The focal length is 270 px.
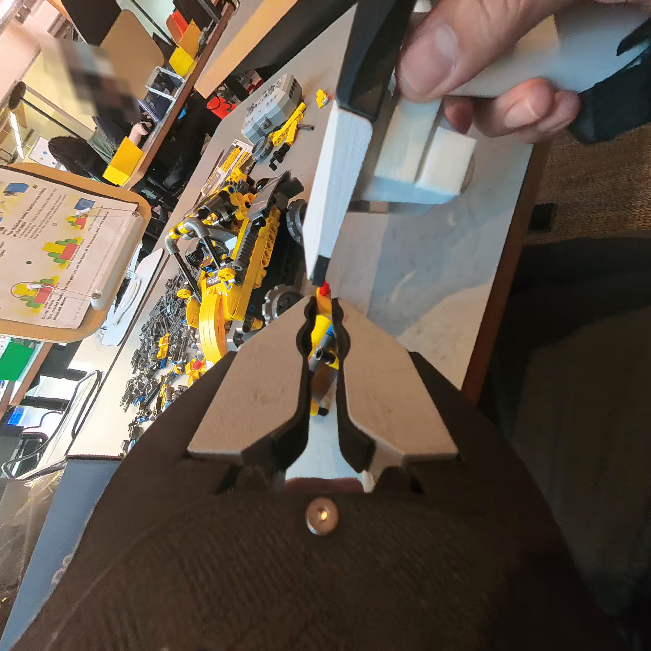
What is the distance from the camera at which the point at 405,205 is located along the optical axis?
14.1cm

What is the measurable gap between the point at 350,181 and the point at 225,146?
0.630 meters

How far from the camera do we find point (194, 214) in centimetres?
19.4

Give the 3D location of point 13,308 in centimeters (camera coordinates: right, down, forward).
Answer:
(-46.5, -2.6, 40.7)

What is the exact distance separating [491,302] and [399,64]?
0.343 feet

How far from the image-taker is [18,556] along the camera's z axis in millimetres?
258

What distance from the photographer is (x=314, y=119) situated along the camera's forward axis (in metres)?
0.346

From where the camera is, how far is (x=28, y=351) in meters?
1.447

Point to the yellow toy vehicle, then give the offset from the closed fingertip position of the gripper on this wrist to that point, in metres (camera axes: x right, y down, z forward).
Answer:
(232, 271), offset (-0.063, -0.022, 0.034)

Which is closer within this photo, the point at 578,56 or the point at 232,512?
the point at 232,512

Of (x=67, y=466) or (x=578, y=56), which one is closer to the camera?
(x=578, y=56)

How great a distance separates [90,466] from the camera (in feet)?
0.959

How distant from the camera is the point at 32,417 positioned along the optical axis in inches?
63.13

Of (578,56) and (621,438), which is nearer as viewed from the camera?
(578,56)

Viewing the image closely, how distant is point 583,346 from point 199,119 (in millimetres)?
2667

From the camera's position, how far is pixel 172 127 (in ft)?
5.839

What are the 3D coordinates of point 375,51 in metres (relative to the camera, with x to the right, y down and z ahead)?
(0.015, -0.083, 0.083)

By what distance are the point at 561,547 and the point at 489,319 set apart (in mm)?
103
